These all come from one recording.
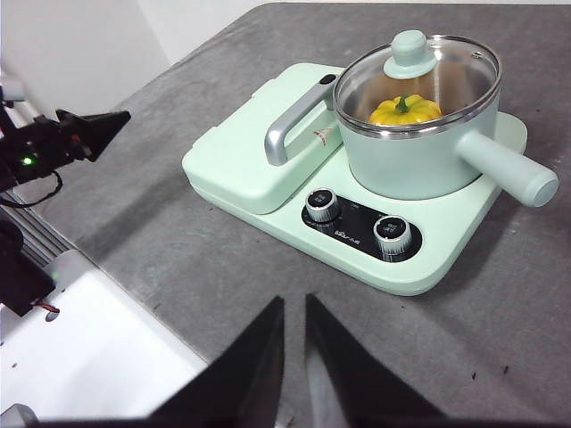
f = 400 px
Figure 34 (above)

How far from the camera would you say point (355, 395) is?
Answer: ~7.2 centimetres
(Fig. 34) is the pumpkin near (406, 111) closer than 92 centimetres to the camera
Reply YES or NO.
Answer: YES
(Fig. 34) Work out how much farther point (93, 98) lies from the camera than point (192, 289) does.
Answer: ~97.8 centimetres
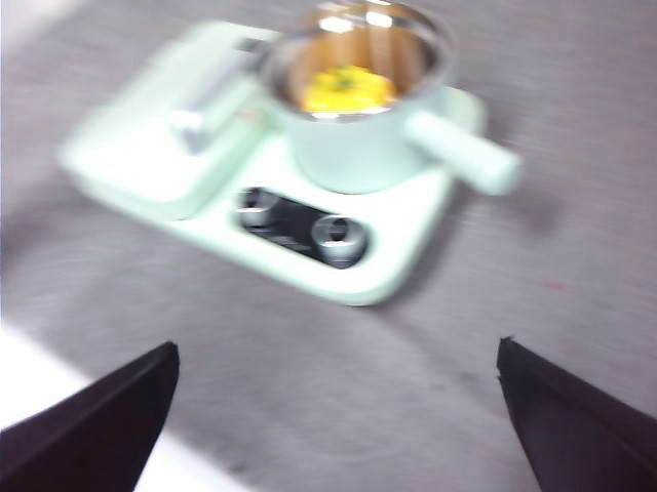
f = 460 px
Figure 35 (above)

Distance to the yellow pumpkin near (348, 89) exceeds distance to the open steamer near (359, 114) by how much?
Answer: ~7.4 centimetres
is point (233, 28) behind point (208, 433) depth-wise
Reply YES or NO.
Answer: YES
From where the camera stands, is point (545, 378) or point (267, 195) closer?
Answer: point (545, 378)
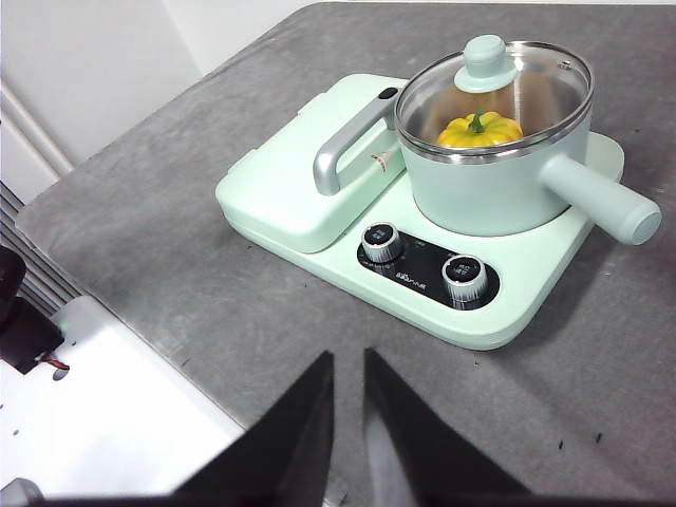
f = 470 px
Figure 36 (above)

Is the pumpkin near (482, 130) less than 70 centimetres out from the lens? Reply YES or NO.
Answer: YES
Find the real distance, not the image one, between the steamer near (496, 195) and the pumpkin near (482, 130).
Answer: ~8.2 centimetres
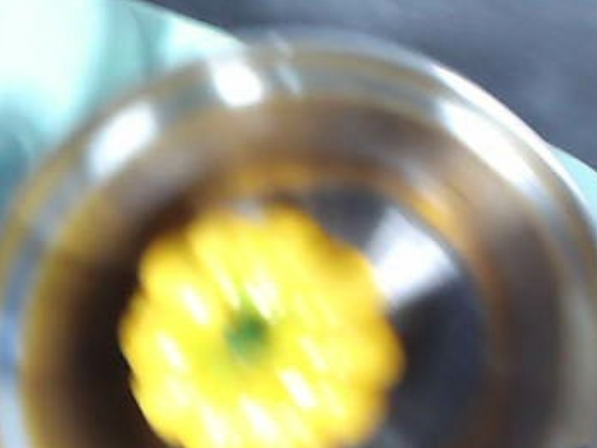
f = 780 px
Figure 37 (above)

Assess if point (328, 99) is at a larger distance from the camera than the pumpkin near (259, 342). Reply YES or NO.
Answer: NO
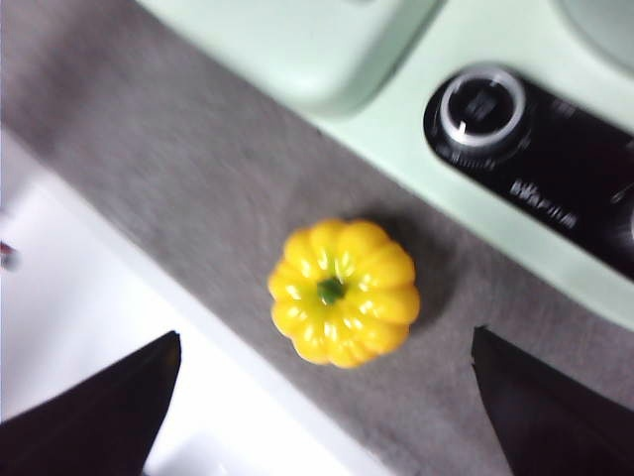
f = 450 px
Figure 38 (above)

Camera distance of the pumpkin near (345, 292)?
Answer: ~22.5 centimetres
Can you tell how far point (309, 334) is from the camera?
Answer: ~23.0 centimetres
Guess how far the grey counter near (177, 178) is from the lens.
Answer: ~32.2 centimetres
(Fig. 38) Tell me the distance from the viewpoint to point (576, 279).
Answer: ~18.7 centimetres
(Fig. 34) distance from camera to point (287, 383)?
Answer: ~37.4 centimetres
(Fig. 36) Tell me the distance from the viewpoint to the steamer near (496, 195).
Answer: ~37.3 centimetres
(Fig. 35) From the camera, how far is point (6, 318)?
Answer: ~45.8 centimetres
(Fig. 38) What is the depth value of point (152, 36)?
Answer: ~33.7 centimetres
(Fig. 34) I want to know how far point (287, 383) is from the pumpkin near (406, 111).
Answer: ~29.8 centimetres
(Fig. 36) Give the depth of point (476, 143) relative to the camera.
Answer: ~41.4 centimetres
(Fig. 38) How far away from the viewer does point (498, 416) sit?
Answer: ~10.6 centimetres
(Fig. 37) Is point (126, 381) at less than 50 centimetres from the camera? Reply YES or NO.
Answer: YES
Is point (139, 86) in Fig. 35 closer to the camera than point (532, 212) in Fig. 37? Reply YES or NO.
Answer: NO
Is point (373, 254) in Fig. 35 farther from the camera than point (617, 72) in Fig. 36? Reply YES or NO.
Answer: NO
